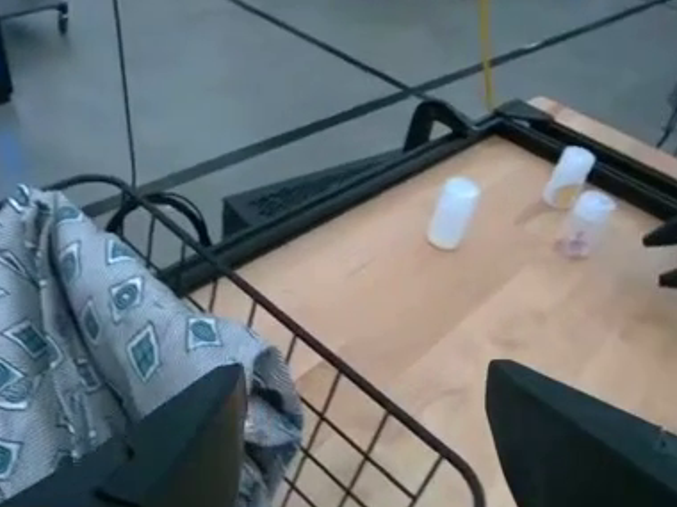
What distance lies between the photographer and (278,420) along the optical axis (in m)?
0.26

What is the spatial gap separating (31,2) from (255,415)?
3.08 metres

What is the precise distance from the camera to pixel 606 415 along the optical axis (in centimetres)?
8.0

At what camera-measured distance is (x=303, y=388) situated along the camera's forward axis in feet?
1.30

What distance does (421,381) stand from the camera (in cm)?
42.0

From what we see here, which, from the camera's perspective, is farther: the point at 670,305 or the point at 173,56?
the point at 173,56

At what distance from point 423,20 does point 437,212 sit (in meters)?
3.58

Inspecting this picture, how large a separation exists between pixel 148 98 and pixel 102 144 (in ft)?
1.34

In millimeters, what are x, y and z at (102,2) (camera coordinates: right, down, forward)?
(-1306, -1384, 3175)

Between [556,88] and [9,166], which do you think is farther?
[556,88]

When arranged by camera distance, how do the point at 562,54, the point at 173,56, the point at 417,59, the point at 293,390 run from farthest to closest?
the point at 562,54, the point at 417,59, the point at 173,56, the point at 293,390

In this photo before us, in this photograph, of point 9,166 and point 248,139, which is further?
point 248,139

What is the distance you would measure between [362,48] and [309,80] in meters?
0.57

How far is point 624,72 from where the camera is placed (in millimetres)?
3609

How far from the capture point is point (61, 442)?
0.745ft

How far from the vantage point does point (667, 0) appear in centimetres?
498.5

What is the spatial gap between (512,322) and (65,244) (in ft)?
1.18

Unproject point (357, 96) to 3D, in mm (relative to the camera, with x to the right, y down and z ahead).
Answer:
(84, -739, 2772)

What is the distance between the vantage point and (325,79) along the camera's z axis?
113.13 inches

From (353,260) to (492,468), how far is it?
0.695ft

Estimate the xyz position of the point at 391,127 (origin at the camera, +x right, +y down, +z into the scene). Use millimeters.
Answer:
(228, -556, 2588)

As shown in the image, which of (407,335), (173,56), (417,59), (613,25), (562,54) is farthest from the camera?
(613,25)

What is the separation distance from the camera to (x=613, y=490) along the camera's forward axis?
0.227 ft
